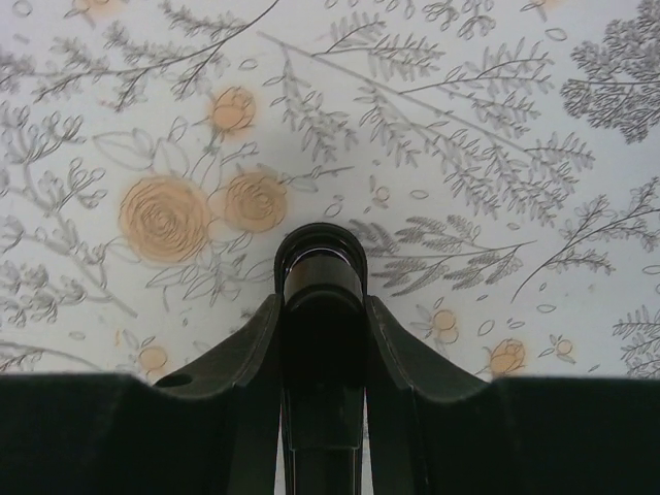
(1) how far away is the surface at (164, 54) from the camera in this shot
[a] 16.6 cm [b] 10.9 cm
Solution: [a] 16.6 cm
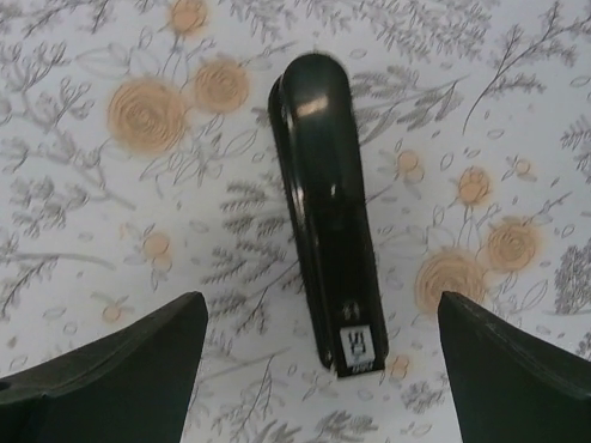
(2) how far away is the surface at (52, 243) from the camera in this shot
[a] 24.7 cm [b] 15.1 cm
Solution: [a] 24.7 cm
